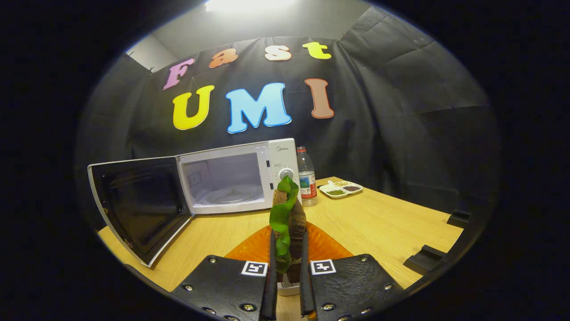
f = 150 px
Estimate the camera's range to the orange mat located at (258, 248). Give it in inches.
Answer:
3.3 in
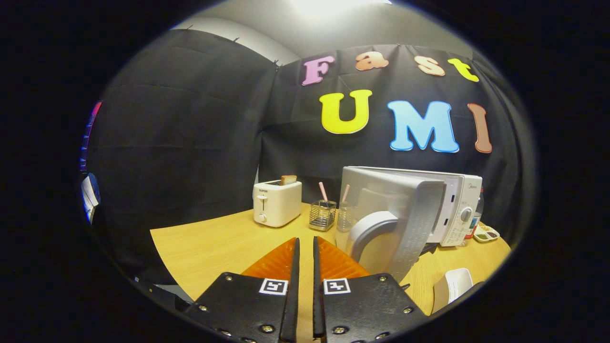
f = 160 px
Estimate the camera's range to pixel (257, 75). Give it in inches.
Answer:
36.9 in
